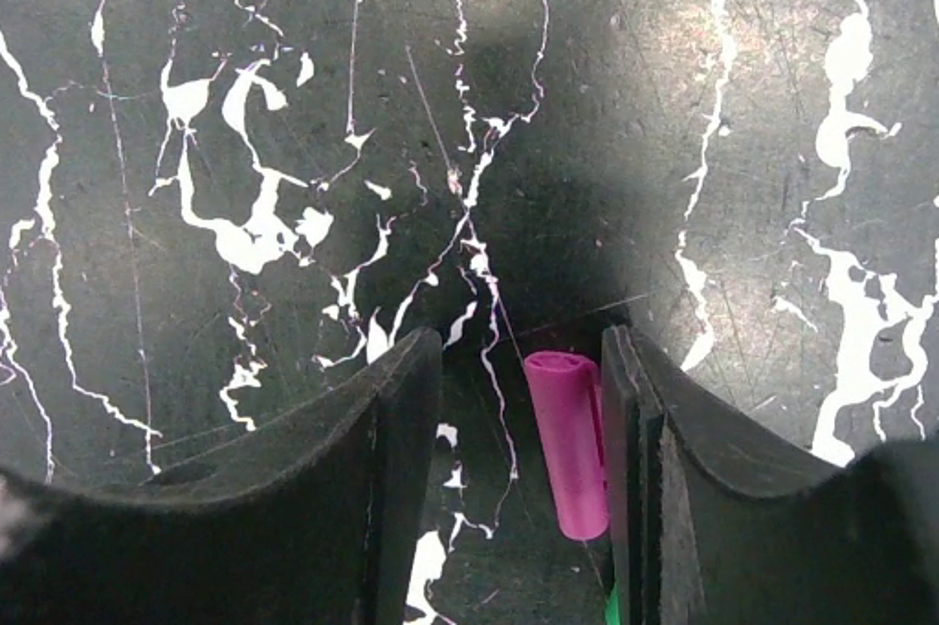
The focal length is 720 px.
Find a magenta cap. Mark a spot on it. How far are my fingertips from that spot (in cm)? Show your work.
Where the fingertips would meet: at (519, 339), depth: about 14.9 cm
Magenta cap: at (563, 380), depth: about 14.6 cm
Ahead = object depth - fingertip depth = 14.6 - 14.9 = -0.3 cm
Right of the fingertips: about 0.9 cm
Down from the fingertips: about 0.8 cm
Distance = sqrt(ahead^2 + right^2 + down^2) = sqrt((-0.3)^2 + 0.9^2 + 0.8^2) = 1.2 cm
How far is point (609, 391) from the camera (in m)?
0.139
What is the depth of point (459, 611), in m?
0.171
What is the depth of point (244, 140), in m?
0.141
